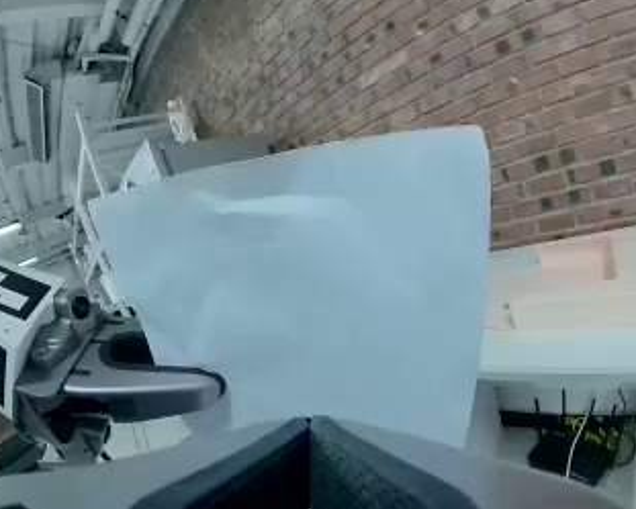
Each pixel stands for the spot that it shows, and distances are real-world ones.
**Calculate the distance from point (154, 19) to point (246, 229).**
2.558 m

**Point (154, 19) and point (123, 354): which of them is farther from the lens?**
point (154, 19)

**Which object lies further away from the lens, point (246, 229) or point (162, 356)?**
point (162, 356)

